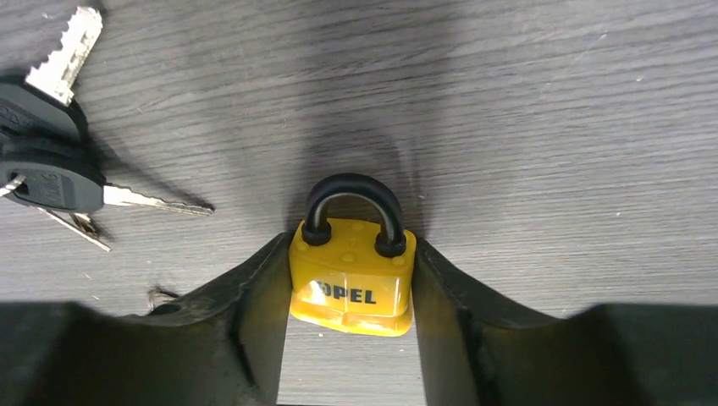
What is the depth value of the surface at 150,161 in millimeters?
129
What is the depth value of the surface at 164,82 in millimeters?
107
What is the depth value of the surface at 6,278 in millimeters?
195
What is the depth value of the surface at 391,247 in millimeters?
124
